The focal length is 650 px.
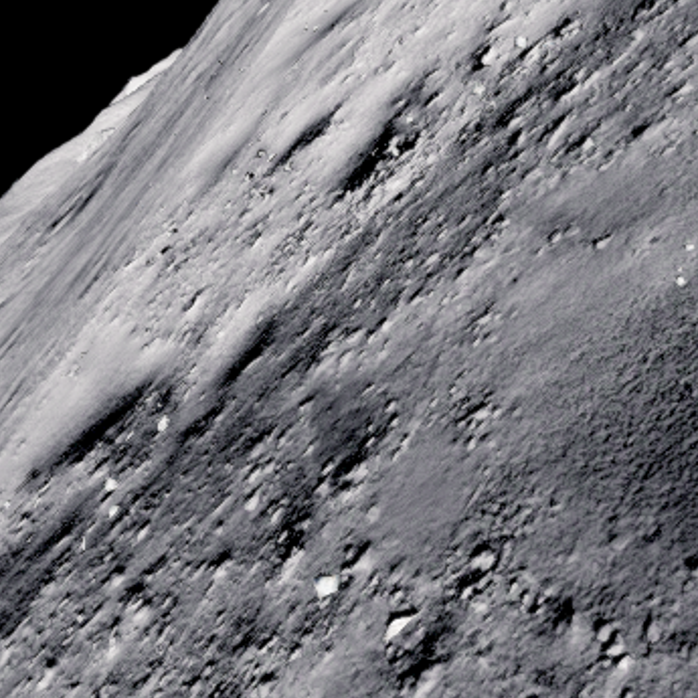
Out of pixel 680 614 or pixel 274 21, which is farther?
pixel 274 21

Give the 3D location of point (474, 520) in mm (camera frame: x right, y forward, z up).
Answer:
(259, 1406, -346)

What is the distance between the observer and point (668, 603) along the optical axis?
101 cm

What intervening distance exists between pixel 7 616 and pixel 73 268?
297 inches

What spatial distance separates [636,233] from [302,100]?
157 inches

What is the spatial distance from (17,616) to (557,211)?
2891mm

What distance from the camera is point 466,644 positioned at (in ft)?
4.03

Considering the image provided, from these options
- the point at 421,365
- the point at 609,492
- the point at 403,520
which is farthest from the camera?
the point at 421,365

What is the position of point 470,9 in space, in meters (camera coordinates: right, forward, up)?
(0.78, 3.92, 2.20)

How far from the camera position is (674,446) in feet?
3.84

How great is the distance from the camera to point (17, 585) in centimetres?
340

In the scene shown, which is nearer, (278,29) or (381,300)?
(381,300)

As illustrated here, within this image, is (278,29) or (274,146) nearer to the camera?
(274,146)

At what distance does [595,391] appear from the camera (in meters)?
1.39

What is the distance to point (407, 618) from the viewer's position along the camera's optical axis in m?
1.15

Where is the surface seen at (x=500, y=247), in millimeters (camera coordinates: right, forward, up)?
(498, 2107, 343)

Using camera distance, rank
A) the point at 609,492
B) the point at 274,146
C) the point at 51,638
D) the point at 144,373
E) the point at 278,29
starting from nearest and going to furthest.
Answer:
the point at 609,492
the point at 51,638
the point at 144,373
the point at 274,146
the point at 278,29

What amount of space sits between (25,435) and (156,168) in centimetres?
546

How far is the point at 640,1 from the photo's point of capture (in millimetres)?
2687

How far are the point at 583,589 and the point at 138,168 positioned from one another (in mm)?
12355

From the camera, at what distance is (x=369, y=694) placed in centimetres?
132

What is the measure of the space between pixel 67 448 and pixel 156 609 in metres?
2.32

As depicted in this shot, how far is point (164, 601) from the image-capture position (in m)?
2.16
